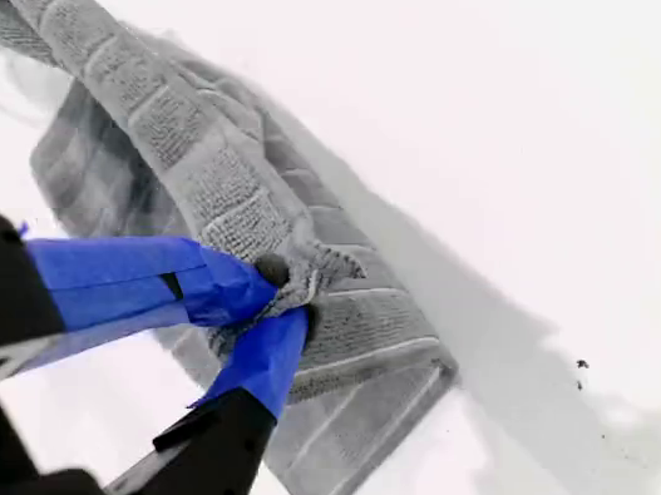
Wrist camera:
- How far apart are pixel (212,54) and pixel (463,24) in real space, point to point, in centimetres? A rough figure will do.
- about 14 centimetres
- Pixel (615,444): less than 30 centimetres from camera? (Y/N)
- Y
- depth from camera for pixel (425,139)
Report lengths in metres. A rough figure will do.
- about 0.25 metres
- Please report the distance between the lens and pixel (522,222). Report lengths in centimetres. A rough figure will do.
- about 23 centimetres
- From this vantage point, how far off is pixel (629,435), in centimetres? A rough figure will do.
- about 21 centimetres
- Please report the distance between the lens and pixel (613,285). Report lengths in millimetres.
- about 208 millimetres
